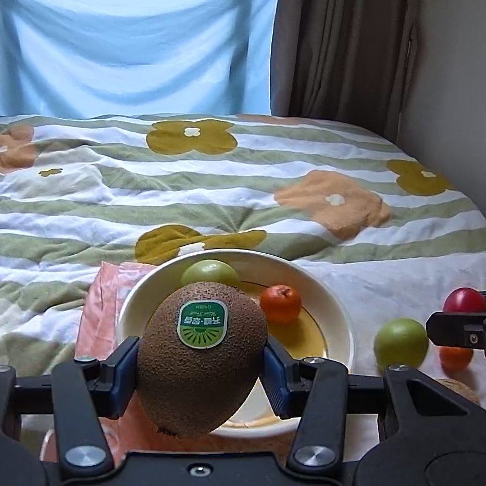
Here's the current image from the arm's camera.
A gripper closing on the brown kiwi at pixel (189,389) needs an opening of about 0.04 metres.
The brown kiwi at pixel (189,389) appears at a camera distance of 0.12 metres.
